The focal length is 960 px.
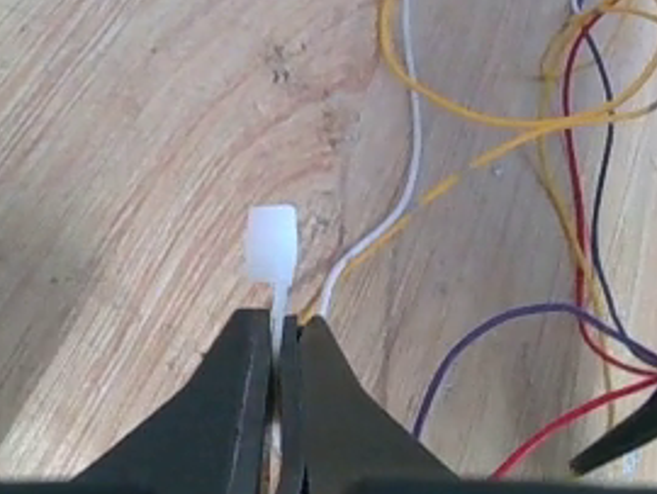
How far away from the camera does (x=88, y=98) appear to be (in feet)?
0.554

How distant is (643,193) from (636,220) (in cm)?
1.6

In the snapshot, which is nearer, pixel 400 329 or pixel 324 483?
pixel 324 483

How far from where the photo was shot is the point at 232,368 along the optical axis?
0.115 m

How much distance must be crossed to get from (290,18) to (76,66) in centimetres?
6.4

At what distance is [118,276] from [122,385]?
0.019 meters

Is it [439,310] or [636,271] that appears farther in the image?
[636,271]

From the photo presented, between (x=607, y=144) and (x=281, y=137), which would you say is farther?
(x=607, y=144)

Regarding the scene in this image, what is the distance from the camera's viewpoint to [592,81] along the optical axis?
1.110 feet

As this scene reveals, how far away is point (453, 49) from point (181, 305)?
0.129 metres

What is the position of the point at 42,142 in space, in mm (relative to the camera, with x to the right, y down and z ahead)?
(-49, -18, 160)

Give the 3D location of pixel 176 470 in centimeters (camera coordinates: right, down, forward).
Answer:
(-1.3, 2.0, 8.3)

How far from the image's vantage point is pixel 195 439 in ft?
0.302

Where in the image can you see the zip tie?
[273, 239]

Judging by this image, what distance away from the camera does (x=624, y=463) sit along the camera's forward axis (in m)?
0.310

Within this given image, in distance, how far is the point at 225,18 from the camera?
199 mm

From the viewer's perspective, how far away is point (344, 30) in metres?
0.231

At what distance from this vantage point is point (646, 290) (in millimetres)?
344
